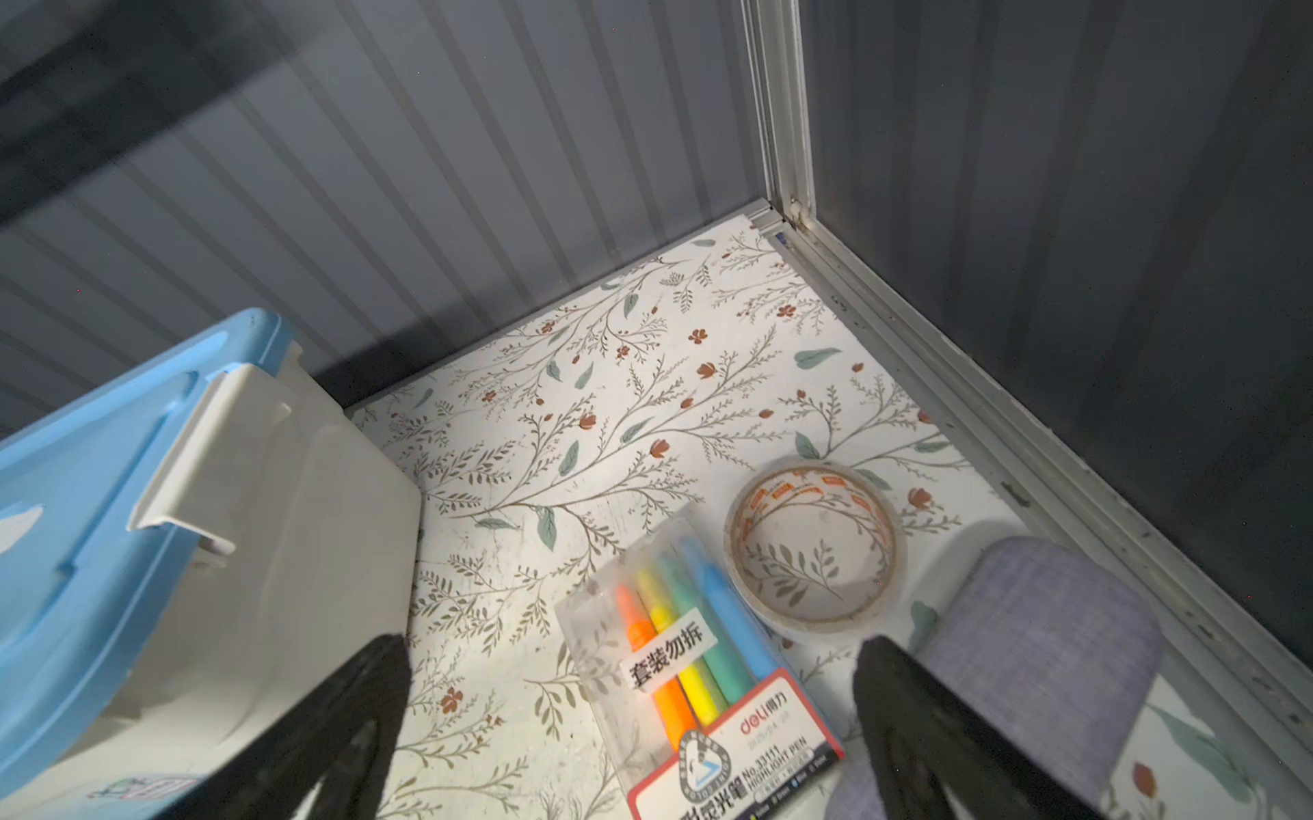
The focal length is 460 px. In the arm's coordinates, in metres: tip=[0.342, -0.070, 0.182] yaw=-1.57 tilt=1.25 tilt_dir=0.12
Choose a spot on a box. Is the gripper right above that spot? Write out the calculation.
Box: pixel (718, 736)
Going straight down, the gripper lands at: (746, 767)
Offset right in the picture ≈ -0.010 m
Offset up in the picture ≈ 0.012 m
Picture right, in the arm's axes = (cos(yaw), sin(yaw)) = (cos(-1.57), sin(-1.57)) = (0.001, -1.000)
Picture up, in the arm's axes = (-sin(yaw), cos(yaw)) = (1.000, 0.001)
Move = offset right × picture right + offset up × picture up = -0.010 × (0.001, -1.000) + 0.012 × (1.000, 0.001) = (0.012, 0.010) m
New position = tip + move = (0.342, -0.070) + (0.012, 0.010) = (0.354, -0.060) m
Distance to move = √(0.012² + 0.010²) = 0.016 m
Lined up (within 0.02 m)? 0.016 < 0.02, so yes
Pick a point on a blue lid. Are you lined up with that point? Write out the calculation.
Blue lid: pixel (89, 579)
Going straight down, the gripper lands at: (746, 767)
Offset right in the picture ≈ -0.221 m
Offset up in the picture ≈ 0.049 m
Picture right, in the arm's axes = (cos(yaw), sin(yaw)) = (cos(-1.57), sin(-1.57)) = (0.001, -1.000)
Picture up, in the arm's axes = (-sin(yaw), cos(yaw)) = (1.000, 0.001)
Move = offset right × picture right + offset up × picture up = -0.221 × (0.001, -1.000) + 0.049 × (1.000, 0.001) = (0.049, 0.221) m
New position = tip + move = (0.342, -0.070) + (0.049, 0.221) = (0.391, 0.151) m
Distance to move = √(0.049² + 0.221²) = 0.226 m
Lined up (within 0.02 m)? 0.226 ≥ 0.02, so no
